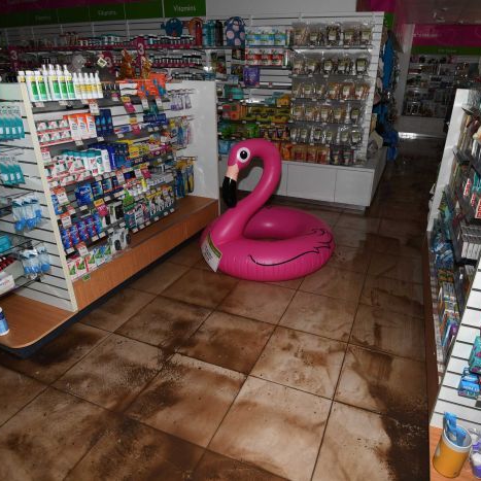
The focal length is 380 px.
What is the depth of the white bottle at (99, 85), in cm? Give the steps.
Opposite edges: (96, 72), (100, 98)
Actual span ≈ 24.0 cm
Apparent span = √((100 - 96)² + (98 - 72)²) = 26 px
Distance from the camera = focal length × actual span / apparent span = 380 × 24.0 / 26 = 350.8 cm
